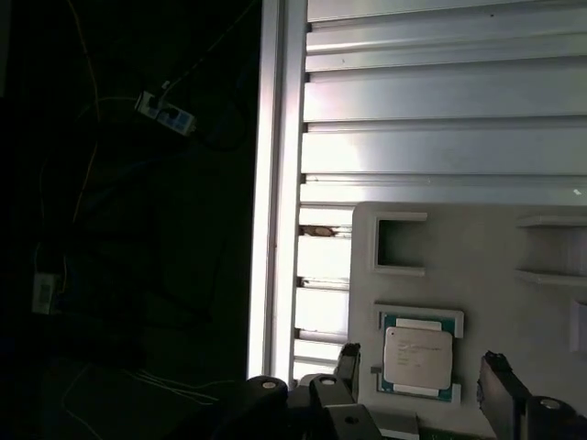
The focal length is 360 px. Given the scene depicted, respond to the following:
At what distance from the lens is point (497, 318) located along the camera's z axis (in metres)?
0.235

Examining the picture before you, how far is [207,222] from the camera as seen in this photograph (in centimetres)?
110.0

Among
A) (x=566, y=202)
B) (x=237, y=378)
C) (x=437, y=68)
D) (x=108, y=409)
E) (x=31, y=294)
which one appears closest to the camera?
(x=566, y=202)

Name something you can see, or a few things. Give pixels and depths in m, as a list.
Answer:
- tray (486,248): 0.239 m
- CPU (417,356): 0.241 m

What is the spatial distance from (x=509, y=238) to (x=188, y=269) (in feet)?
3.260

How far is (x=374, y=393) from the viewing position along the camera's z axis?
251mm

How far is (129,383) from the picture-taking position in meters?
1.143

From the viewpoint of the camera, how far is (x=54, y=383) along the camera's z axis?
1.215 metres

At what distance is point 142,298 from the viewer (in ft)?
3.754

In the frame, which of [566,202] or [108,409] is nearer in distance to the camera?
[566,202]

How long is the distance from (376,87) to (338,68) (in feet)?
0.107

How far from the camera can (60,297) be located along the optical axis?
4.000 ft

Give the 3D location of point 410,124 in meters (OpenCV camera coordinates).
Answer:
(0.085, -0.074, 0.259)

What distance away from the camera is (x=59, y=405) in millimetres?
1207

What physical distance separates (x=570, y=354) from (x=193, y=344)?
102.9 centimetres

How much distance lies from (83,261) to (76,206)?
19.0 centimetres

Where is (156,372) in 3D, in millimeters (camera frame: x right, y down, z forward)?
(-421, 453, 1122)

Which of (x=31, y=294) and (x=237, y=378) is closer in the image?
(x=237, y=378)
